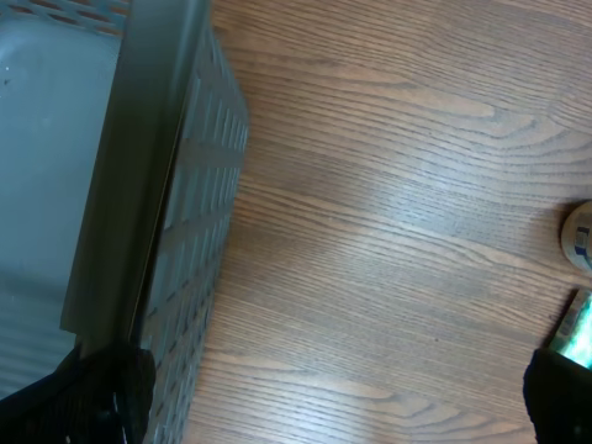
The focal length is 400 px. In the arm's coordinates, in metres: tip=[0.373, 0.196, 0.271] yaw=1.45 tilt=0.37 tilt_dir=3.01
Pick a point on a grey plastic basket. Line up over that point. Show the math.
Grey plastic basket: pixel (41, 264)
Where the gripper would land: (331, 233)
Gap right in the image ≈ -0.265 m
Gap up in the image ≈ -0.031 m
Image right, in the arm's axes = (cos(yaw), sin(yaw)) = (cos(1.45), sin(1.45)) = (0.121, 0.993)
Image up, in the arm's axes = (-sin(yaw), cos(yaw)) = (-0.993, 0.121)
Move = gap right × image right + gap up × image up = -0.265 × (0.121, 0.993) + (-0.031) × (-0.993, 0.121) = (-0.001, -0.267) m
Target = tip + move = (0.373, 0.196) + (-0.001, -0.267) = (0.372, -0.071) m
Length of the move = √((-0.001)² + (-0.267)²) = 0.267 m
Lined up to begin with (within 0.02 m)? 0.267 ≥ 0.02, so no
